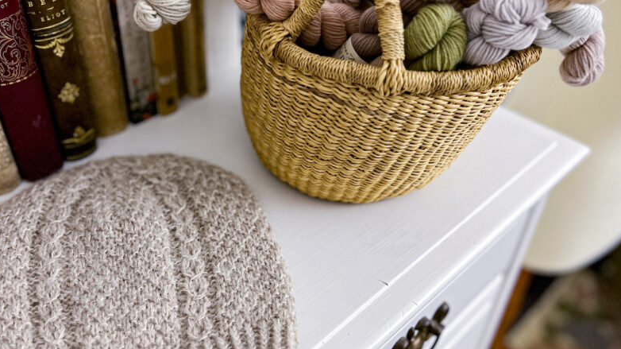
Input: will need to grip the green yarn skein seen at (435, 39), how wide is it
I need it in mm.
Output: 42
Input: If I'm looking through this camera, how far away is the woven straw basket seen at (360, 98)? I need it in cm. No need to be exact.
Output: 51
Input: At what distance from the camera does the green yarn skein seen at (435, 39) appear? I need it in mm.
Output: 492
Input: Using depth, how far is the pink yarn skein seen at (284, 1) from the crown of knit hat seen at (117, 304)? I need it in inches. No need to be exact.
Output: 10
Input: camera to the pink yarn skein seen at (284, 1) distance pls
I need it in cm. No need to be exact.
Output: 52
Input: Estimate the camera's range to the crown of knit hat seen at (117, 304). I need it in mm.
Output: 519
